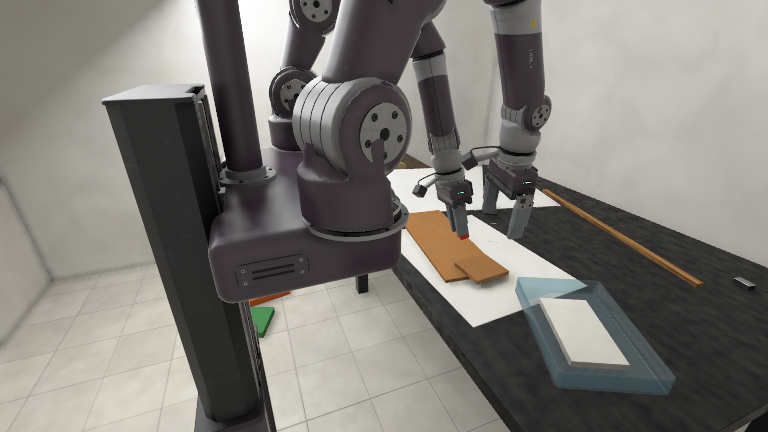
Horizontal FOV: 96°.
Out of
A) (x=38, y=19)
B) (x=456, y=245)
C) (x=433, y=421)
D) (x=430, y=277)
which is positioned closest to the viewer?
(x=430, y=277)

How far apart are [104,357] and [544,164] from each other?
3117 mm

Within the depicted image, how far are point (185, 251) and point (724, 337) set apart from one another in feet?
4.439

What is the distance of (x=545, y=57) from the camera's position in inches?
101.57

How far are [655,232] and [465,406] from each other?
1156 millimetres

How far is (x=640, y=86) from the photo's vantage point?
2.001 m

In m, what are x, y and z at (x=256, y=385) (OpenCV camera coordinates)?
(-0.222, 0.294, 0.605)

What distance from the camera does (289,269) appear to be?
0.390 meters

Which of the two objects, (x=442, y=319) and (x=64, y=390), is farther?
(x=64, y=390)

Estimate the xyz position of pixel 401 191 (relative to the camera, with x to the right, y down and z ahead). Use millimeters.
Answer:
(101, -141, 2003)

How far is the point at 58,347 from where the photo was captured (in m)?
1.917

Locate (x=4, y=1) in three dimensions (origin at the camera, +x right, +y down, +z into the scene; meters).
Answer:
(-2.030, -1.147, 1.863)

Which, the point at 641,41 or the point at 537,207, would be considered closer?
the point at 537,207

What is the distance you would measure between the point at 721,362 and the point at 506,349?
54.2 cm

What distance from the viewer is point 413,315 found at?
2147mm

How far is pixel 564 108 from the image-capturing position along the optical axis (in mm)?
2496

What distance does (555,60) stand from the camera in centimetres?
250.3

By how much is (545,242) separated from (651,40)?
55.28 inches

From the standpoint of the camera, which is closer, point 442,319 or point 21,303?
point 442,319

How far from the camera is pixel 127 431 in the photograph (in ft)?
4.885

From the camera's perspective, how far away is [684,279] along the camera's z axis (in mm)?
1220

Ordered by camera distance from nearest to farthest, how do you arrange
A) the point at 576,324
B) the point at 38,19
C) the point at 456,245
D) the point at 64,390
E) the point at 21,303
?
the point at 576,324 → the point at 456,245 → the point at 64,390 → the point at 38,19 → the point at 21,303

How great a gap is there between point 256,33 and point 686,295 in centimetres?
265.4
